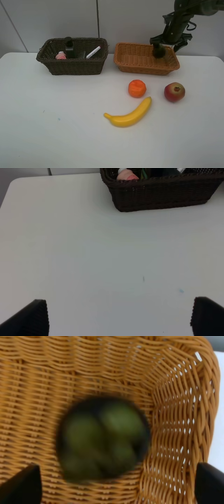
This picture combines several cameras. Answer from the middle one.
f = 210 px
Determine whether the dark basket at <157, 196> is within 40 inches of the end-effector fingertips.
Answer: Yes.
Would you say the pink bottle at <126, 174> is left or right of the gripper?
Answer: Right.
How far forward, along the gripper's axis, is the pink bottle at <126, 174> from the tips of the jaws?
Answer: 421 millimeters.
